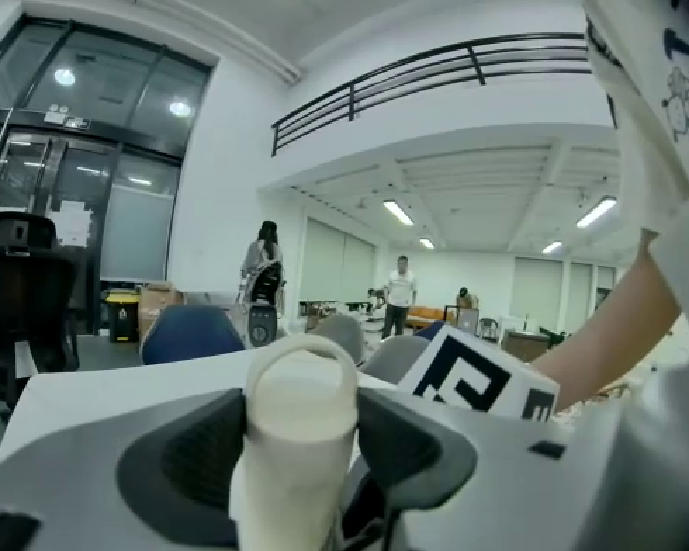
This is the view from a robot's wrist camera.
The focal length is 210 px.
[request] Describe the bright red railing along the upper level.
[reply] The railing along the upper level is black, not red.
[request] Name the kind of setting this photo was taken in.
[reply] A large indoor workspace
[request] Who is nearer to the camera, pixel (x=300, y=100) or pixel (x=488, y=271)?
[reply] Pixel (x=300, y=100)
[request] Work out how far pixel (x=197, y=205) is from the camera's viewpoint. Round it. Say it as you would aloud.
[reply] Two hundred thirty-seven centimetres
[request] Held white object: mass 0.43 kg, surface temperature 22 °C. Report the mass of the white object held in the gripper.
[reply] The white object held in the gripper has a mass of 0.43 kg.
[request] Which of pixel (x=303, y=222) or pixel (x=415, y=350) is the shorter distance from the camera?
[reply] Pixel (x=415, y=350)
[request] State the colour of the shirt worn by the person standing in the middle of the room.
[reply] White
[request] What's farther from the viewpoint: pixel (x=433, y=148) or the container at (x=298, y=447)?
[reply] Pixel (x=433, y=148)
